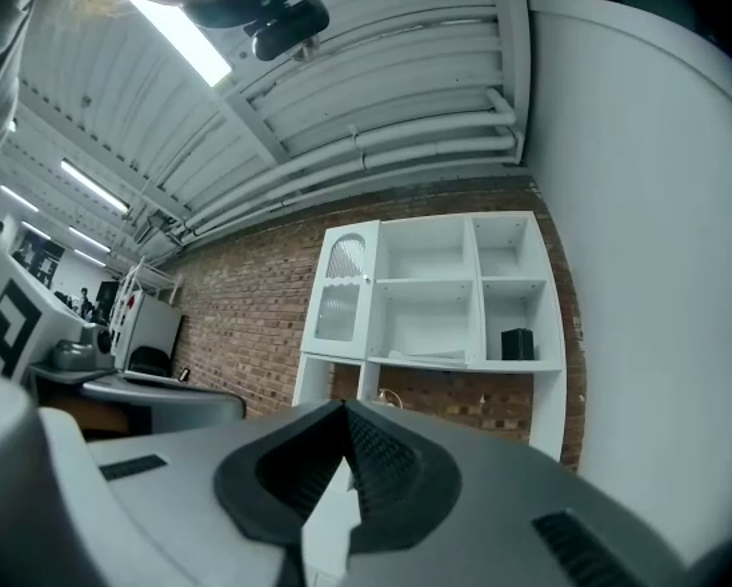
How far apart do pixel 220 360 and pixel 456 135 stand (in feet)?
8.050

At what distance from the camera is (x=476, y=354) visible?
0.622 m

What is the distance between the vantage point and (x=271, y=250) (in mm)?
1697

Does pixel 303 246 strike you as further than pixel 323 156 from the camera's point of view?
Yes

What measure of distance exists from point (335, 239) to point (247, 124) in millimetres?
1283

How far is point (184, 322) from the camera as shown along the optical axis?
186.1 centimetres

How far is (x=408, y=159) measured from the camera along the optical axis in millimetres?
1189

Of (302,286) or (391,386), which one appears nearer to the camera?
(391,386)

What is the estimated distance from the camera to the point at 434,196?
1317 mm

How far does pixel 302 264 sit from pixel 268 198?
75.5 centimetres

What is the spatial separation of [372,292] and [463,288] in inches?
14.61

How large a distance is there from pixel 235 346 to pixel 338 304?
1152 mm

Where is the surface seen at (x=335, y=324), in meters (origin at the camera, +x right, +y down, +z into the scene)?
(-0.127, 0.130, 0.819)

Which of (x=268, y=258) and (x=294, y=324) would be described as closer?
(x=294, y=324)

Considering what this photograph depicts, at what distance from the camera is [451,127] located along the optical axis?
3.079 feet

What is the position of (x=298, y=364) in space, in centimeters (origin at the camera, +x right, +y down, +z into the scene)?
(-41.9, 44.4, 116.1)

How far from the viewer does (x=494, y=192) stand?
1176mm

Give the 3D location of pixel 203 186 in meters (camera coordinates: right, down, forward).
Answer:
(-1.955, -1.351, 1.861)

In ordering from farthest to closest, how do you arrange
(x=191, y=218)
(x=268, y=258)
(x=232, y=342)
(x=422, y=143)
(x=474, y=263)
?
(x=191, y=218) > (x=268, y=258) > (x=232, y=342) > (x=422, y=143) > (x=474, y=263)

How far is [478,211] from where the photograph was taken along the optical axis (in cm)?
116.2

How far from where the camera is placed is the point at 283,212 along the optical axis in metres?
1.863

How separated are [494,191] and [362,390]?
4.757 ft

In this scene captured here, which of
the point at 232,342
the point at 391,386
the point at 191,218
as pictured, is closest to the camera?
the point at 391,386
